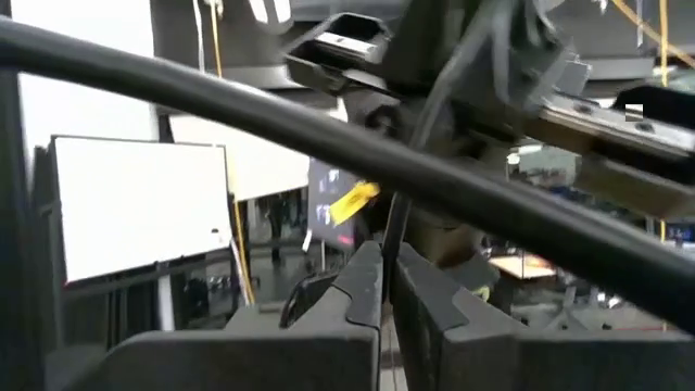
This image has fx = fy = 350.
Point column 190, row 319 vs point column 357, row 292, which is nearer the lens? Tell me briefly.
Closer: point column 357, row 292
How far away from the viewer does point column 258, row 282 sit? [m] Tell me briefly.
It's about 3.20 metres away.
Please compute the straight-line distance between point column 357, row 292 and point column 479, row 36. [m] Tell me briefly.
That's roughly 0.10 metres.
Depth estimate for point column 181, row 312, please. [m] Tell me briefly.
It's roughly 2.98 metres from the lens.
